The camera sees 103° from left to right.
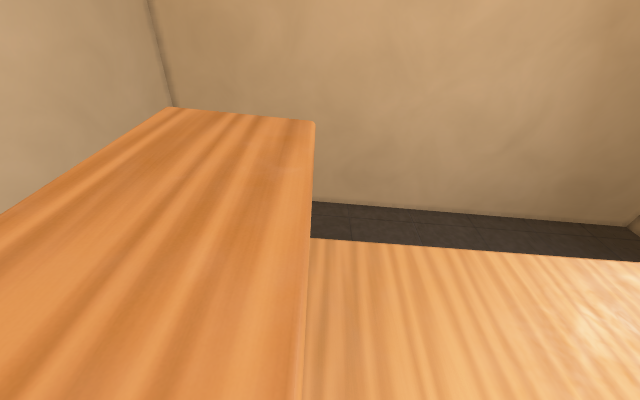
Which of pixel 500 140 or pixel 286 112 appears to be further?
pixel 500 140

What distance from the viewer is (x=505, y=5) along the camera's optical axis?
1.158m

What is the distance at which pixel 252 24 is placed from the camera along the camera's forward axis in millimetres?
1207

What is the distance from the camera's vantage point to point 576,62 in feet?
4.254

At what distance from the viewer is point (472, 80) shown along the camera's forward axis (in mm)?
1351

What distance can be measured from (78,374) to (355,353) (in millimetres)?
306

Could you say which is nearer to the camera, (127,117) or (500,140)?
(127,117)

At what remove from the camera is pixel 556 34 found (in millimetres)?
1224

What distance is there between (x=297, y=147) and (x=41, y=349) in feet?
0.852

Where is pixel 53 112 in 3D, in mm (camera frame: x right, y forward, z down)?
(-820, 781, -269)

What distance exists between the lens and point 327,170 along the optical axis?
1.691 metres

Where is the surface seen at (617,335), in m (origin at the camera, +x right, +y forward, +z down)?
(0.473, 0.404, 0.215)

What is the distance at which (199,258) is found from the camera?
170 millimetres

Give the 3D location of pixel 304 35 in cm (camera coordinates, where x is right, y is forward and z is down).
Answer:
(-7.5, 123.3, -79.8)

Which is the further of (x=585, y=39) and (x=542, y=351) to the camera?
(x=585, y=39)

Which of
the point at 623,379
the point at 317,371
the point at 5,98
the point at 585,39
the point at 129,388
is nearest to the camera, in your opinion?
the point at 129,388

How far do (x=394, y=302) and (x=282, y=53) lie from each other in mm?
1291

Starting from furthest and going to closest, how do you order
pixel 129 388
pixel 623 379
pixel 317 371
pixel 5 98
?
pixel 5 98 → pixel 623 379 → pixel 317 371 → pixel 129 388

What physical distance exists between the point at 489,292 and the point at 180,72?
5.234 ft

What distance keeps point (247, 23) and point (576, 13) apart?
1530 mm

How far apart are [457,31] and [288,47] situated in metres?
0.819

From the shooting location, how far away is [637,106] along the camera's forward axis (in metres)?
1.428

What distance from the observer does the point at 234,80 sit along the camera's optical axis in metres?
1.357
